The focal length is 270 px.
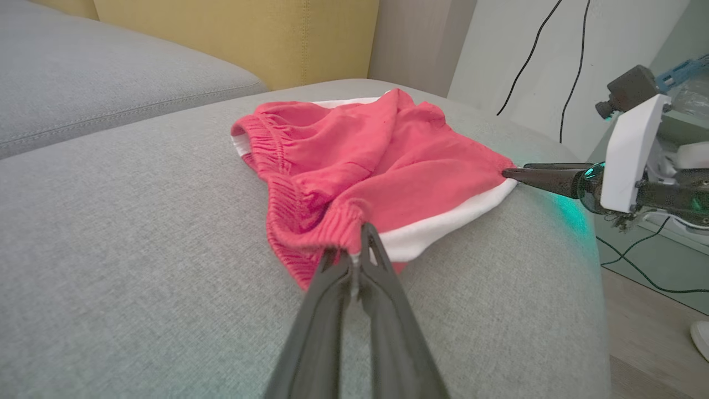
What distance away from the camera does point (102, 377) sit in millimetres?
102

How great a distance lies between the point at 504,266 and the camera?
0.634 ft

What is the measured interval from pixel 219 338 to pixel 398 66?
828 mm

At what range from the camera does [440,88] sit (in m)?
0.84

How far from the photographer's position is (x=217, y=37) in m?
0.67

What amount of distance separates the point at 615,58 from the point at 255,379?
1029 mm

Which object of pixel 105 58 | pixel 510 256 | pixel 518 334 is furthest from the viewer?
pixel 105 58

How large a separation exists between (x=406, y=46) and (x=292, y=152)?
717 millimetres

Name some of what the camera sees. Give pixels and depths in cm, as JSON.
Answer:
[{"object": "shorts", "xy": [376, 160], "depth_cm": 20.7}, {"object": "yellow backrest", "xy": [239, 38], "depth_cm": 63.3}]

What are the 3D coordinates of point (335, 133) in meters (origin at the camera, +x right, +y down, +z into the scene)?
(-0.015, -0.062, 0.216)

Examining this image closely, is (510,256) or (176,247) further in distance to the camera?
(510,256)

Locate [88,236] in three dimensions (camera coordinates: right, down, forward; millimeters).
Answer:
(-155, 15, 151)

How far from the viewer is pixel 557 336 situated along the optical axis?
0.519 ft

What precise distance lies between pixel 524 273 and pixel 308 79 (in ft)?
1.98

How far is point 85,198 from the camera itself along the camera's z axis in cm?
17.6

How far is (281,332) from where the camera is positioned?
13.0cm

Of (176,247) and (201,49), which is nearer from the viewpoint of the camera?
(176,247)

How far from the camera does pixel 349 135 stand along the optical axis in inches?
8.91
